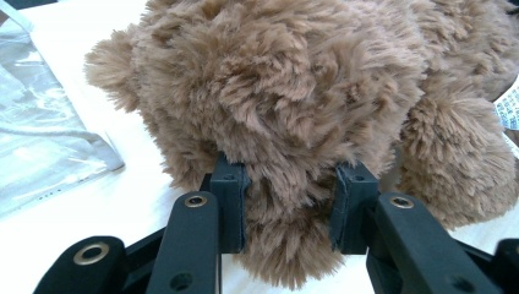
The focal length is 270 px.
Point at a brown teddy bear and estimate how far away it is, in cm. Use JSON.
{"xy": [294, 92], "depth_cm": 7.6}
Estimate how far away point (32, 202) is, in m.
0.181
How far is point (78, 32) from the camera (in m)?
0.289
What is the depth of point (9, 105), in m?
0.222
